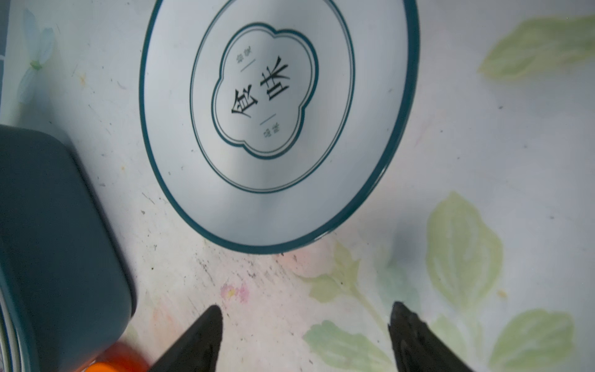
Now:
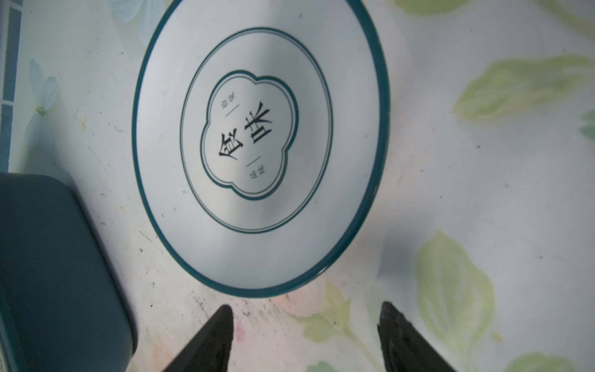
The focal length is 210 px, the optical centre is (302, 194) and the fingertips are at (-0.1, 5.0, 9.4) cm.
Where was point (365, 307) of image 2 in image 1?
[373, 267]
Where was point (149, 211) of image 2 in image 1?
[156, 168]
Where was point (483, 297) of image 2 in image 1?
[492, 256]
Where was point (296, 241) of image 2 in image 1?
[307, 200]
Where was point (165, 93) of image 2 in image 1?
[176, 45]
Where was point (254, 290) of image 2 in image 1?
[262, 247]
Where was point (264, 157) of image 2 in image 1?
[280, 115]
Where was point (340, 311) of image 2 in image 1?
[348, 271]
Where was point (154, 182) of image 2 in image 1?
[161, 140]
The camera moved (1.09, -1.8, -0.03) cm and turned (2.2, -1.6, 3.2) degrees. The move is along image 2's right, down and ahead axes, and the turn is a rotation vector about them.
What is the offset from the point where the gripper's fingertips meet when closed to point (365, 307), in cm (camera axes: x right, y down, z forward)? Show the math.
Same point in image 1: (373, 267)
Lens distortion: small, but non-square pixels can throw off triangulation
Estimated depth ≈ 11.7 cm
Right of the camera ≈ 3.5 cm
Down from the camera ≈ 5.9 cm
From the fingertips = (right, down, depth) - fingertips = (3.5, 5.9, 11.7) - (-0.1, 5.0, 9.4) = (3.6, 0.9, 2.3) cm
Would the fingertips close on that exact spot? no
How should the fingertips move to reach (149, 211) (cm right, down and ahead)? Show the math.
Same point in image 1: (156, 168)
Lens distortion: small, but non-square pixels can throw off triangulation
Estimated depth ≈ 15.8 cm
Right of the camera = (x - centre x) × depth / focal length = (149 - 302) × 15.8 / 210 = -11.5 cm
Down from the camera = (y - centre y) × depth / focal length = (211 - 194) × 15.8 / 210 = 1.3 cm
From the fingertips = (right, down, depth) - fingertips = (-11.5, 1.3, 15.8) - (-0.1, 5.0, 9.4) = (-11.4, -3.7, 6.4) cm
Would the fingertips close on that exact spot? no
